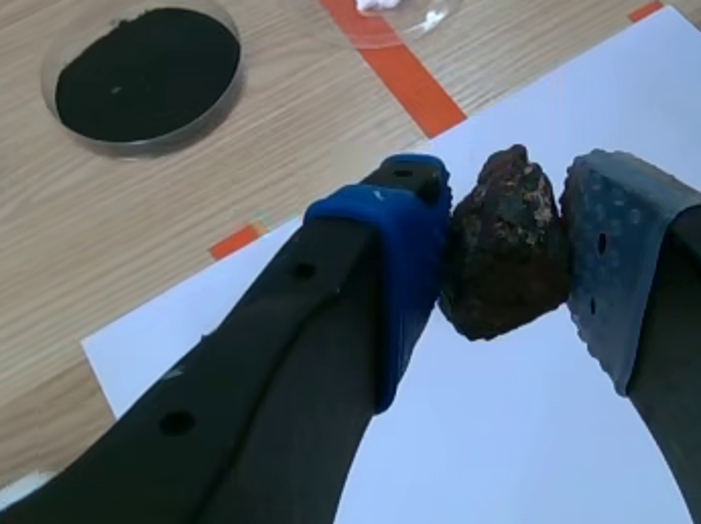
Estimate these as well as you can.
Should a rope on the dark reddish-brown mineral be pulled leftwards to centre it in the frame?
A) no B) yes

B

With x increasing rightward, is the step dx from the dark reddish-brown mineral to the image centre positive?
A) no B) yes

A

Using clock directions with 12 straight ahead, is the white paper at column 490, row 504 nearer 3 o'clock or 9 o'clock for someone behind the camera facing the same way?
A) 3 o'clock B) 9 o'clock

A

